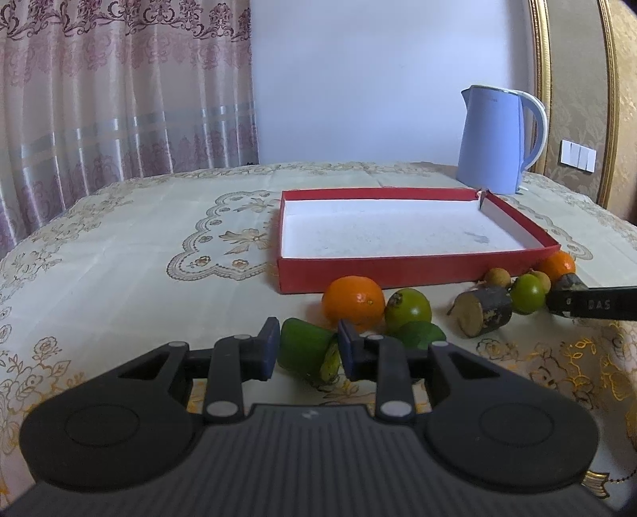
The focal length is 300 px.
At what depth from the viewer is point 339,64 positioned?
3.494 ft

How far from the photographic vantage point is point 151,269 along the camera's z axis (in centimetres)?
28.8

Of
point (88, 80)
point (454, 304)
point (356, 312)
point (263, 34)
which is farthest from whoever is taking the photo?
point (263, 34)

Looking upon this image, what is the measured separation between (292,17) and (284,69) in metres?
0.266

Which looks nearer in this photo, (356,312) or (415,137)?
(356,312)

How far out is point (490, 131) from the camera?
1.608ft

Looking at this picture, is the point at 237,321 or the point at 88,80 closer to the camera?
the point at 237,321

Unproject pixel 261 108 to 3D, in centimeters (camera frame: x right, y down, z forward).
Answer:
(-23.3, -68.2, 127.6)

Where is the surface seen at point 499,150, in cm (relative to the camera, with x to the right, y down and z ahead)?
(38.8, -21.0, 49.5)

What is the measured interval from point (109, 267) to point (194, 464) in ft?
1.084

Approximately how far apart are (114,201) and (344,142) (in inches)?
38.41

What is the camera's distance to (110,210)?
47.2cm

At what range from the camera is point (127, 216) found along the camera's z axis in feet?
1.417

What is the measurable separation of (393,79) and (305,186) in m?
0.828

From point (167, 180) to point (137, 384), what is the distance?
25.84 inches

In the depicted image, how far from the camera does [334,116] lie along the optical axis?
1.187 m

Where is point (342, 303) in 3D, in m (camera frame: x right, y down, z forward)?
(0.020, 0.032, 0.186)

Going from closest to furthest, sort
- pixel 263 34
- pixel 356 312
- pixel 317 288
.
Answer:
pixel 356 312 < pixel 317 288 < pixel 263 34

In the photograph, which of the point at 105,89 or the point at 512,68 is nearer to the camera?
the point at 105,89

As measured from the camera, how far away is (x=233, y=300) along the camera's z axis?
244 mm

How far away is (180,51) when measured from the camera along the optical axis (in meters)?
0.821

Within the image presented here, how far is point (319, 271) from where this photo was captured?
23.6 cm

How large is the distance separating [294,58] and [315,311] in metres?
1.264
